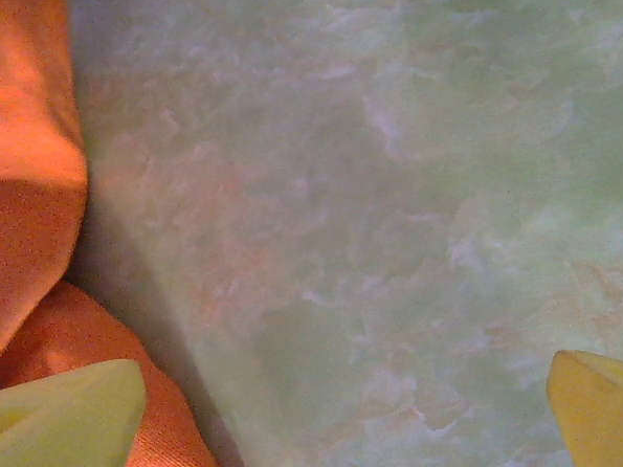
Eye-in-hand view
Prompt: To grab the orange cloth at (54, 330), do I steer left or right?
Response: Left

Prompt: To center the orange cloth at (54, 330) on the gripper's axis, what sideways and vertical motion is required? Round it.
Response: 15 cm to the left / 7 cm down

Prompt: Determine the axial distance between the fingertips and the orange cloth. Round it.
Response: About 10 cm

